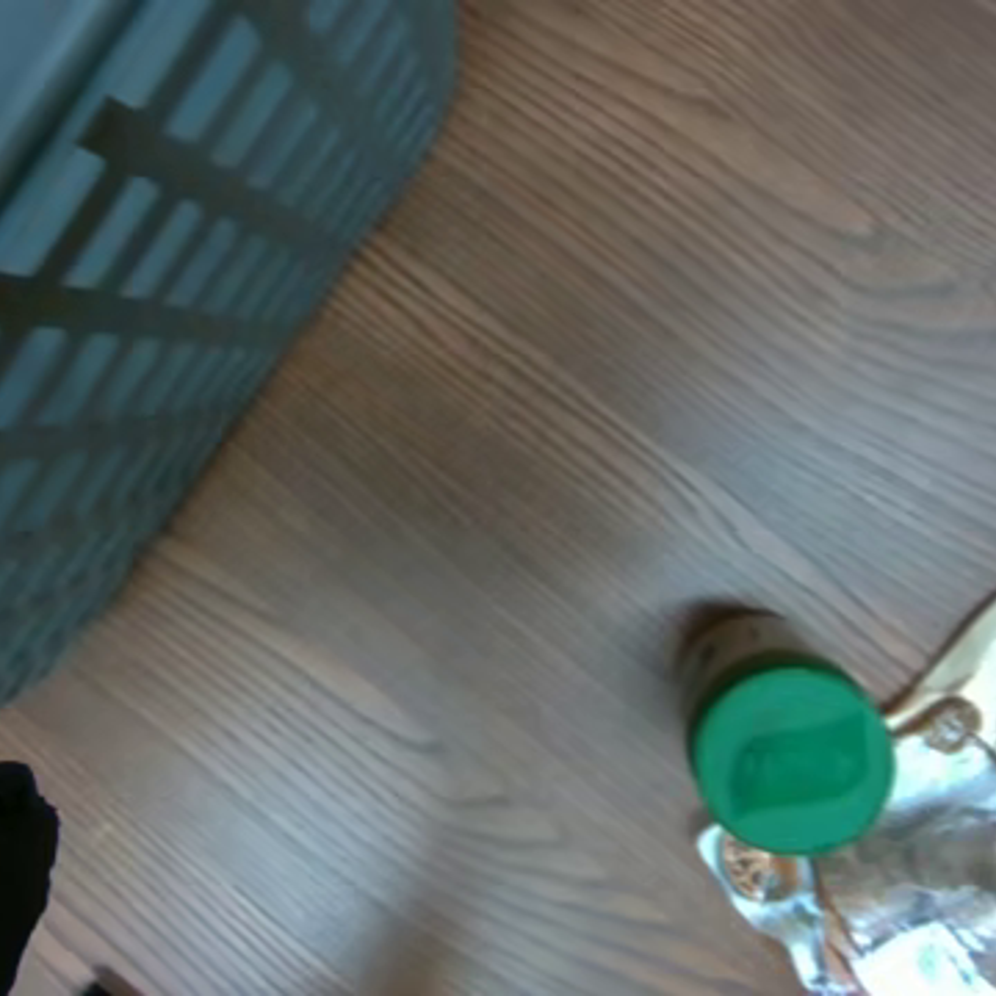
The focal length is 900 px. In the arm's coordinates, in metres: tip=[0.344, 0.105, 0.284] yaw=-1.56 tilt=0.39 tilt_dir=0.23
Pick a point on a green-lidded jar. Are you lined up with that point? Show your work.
Green-lidded jar: at (792, 745)
Spot straight below the gripper: (548, 530)
Offset right in the image ≈ 0.085 m
Offset up in the image ≈ -0.063 m
Image right, in the arm's axes = (cos(yaw), sin(yaw)) = (cos(-1.56), sin(-1.56)) = (0.011, -1.000)
Image up, in the arm's axes = (-sin(yaw), cos(yaw)) = (1.000, 0.011)
Move = offset right * image right + offset up * image up = 0.085 * (0.011, -1.000) + (-0.063) * (1.000, 0.011) = (-0.062, -0.086) m
Goal = tip + move = (0.344, 0.105) + (-0.062, -0.086) = (0.282, 0.019) m
Distance to move = sqrt((-0.062)^2 + (-0.086)^2) = 0.106 m
Lined up (within 0.02 m)? 0.106 >= 0.02, so no
